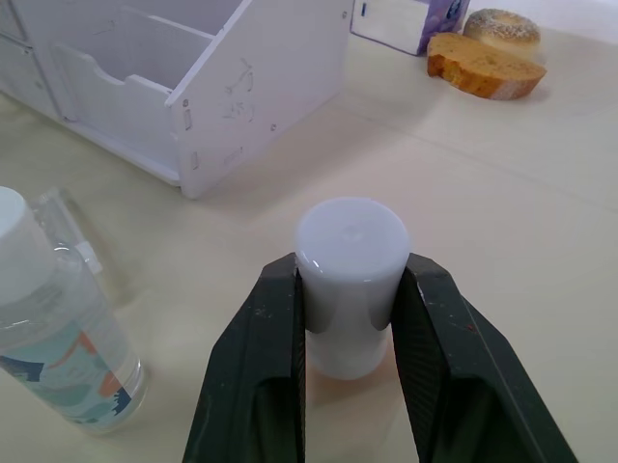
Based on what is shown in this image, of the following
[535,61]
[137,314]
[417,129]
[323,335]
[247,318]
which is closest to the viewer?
[247,318]

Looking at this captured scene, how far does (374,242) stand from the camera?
8.1 cm

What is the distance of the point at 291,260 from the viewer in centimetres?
8.8

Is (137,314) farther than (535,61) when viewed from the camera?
No

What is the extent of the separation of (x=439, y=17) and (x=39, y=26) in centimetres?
37.8

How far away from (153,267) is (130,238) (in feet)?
0.084

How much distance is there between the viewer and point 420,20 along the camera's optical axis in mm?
405

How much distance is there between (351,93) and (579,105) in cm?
22.7

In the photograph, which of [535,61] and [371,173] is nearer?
[371,173]

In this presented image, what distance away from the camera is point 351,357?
0.097 m

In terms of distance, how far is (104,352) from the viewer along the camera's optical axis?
0.390 feet

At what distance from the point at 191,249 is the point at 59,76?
149 mm

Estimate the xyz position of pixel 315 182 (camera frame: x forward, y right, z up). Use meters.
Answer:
(0.258, 0.003, 0.031)

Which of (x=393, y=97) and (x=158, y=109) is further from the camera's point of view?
(x=393, y=97)

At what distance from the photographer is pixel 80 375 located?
0.370ft

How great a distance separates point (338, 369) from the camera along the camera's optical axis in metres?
0.102

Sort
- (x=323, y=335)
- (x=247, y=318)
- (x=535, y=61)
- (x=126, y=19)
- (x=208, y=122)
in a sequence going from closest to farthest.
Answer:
(x=247, y=318), (x=323, y=335), (x=208, y=122), (x=126, y=19), (x=535, y=61)

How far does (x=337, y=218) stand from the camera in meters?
0.086

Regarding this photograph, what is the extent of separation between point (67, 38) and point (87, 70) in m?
0.037

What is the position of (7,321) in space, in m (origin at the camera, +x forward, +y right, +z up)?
(0.087, -0.070, -0.022)

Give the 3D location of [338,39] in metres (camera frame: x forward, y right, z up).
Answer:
(0.307, 0.023, 0.154)

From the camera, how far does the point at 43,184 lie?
233 mm

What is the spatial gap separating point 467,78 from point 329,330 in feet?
1.152
